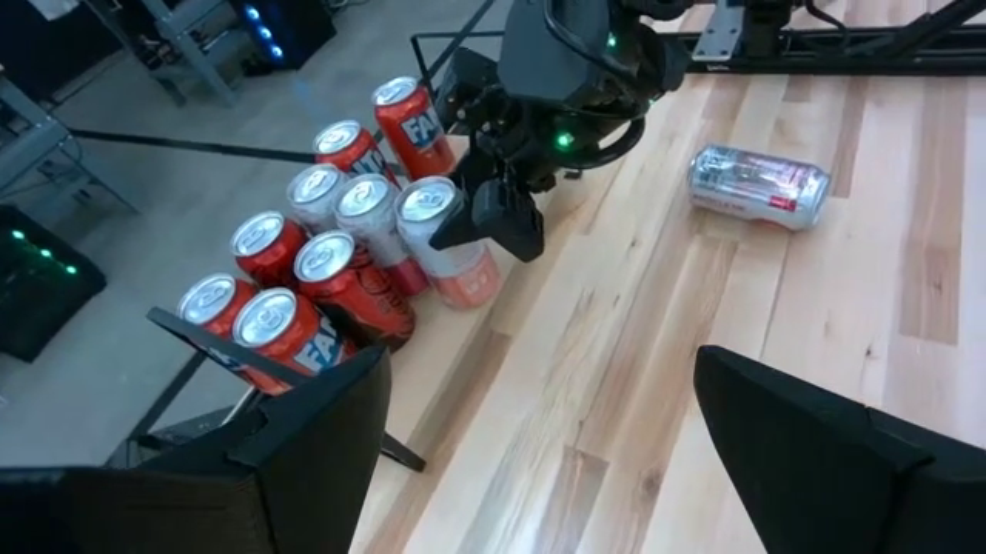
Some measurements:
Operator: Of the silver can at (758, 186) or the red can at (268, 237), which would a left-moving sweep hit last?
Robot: the red can
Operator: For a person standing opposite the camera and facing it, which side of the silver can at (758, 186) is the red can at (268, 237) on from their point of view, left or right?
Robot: right
